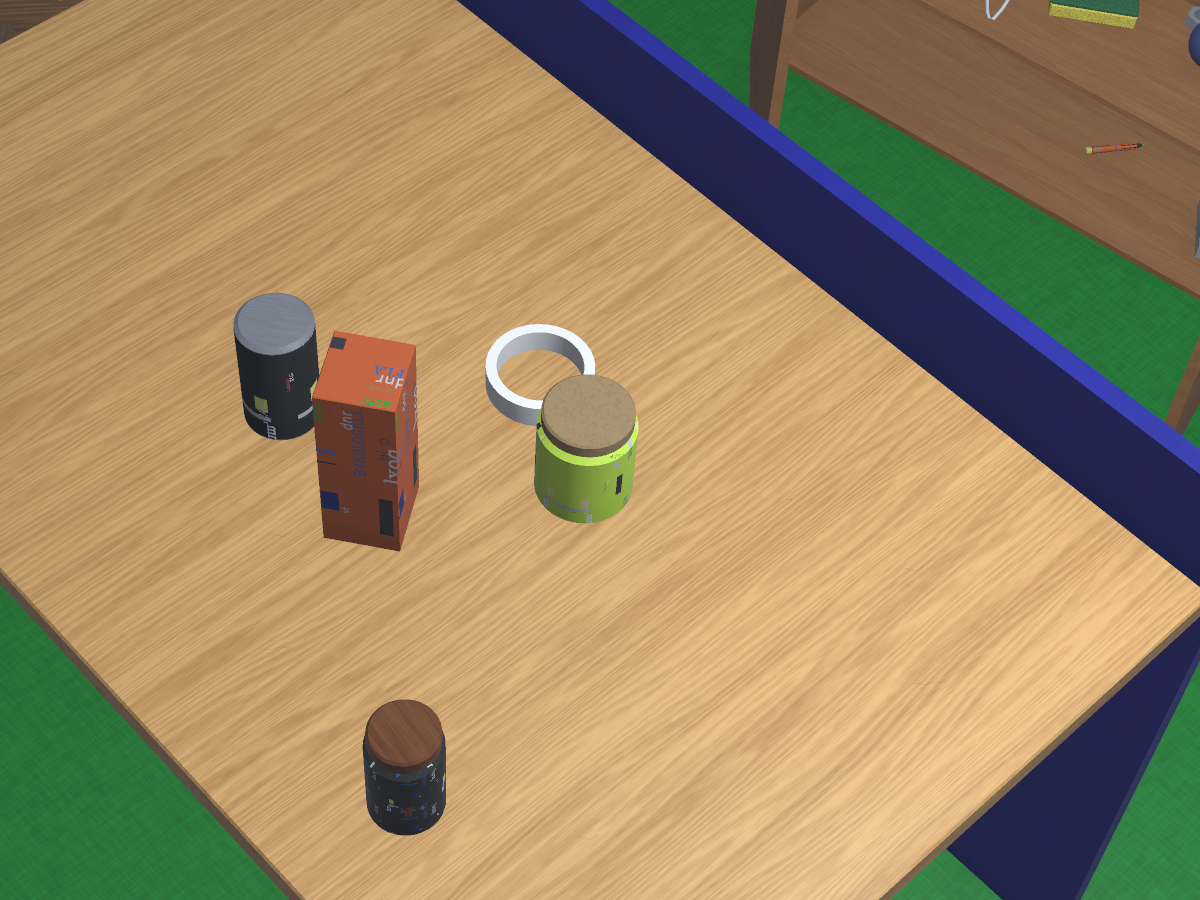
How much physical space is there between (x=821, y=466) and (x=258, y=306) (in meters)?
0.493

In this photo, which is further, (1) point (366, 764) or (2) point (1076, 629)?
(2) point (1076, 629)

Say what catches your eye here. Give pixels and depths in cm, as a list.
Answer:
- can [277,364]: 181.3 cm
- jar [585,449]: 178.0 cm

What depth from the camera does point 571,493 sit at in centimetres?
182.4

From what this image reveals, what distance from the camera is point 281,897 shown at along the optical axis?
2.360 metres

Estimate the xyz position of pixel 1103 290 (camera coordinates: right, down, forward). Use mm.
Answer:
(661, -209, 2937)

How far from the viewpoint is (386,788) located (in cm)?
162.1

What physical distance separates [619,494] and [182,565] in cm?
36.0

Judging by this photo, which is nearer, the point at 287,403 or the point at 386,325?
the point at 287,403

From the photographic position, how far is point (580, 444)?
1.779 meters

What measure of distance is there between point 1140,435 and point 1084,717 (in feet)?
0.759

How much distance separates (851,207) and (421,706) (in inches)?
24.03

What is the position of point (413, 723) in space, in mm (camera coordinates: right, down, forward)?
(-135, 197, 1614)

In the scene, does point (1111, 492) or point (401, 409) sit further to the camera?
point (1111, 492)

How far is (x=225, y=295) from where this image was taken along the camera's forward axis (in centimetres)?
199.2

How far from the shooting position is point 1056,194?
302.5 cm

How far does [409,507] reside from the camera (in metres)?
1.843

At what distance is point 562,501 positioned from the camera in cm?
183.7
